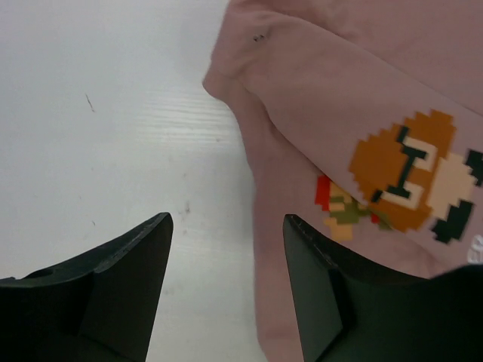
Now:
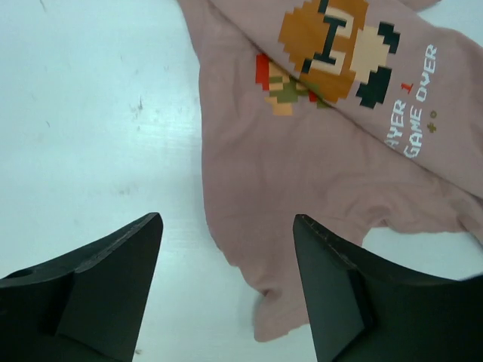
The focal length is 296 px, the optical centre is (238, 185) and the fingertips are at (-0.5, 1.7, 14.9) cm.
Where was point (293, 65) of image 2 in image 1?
[362, 195]
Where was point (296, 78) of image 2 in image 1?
[361, 203]
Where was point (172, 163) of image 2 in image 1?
[220, 267]
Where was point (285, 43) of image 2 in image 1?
[355, 173]
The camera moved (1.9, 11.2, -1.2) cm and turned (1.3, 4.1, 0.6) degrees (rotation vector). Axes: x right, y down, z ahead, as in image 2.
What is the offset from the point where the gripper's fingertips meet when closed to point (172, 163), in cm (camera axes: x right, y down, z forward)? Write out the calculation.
Match in image 1: (220, 267)
Lens distortion: small
Corrected for the turn = (220, 267) rotated by (-1.3, -4.1, -0.6) degrees = (199, 275)
Shift in y = 275 - 163 = 112 px
Pixels from centre = 275 - 185 = 90 px
Depth = (focal length * move down - pixels from centre * move ahead) / shift = (296 * 11.2 - 90 * (-1.2)) / 112 = (3315.2 - (-108)) / 112 = 3423.2 / 112 = 30.6 cm
Right of the camera = (x - centre x) * depth / focal length = (172 - 238) * 30.6 / 296 = -6.8 cm
Down from the camera = (y - centre y) * depth / focal length = (163 - 185) * 30.6 / 296 = -2.3 cm
Offset = (right, down, depth) - fingertips = (-6.8, -2.3, 30.6) - (-0.5, 1.7, 14.9) = (-6.3, -4.0, 15.7) cm
Would the fingertips close on that exact spot? no
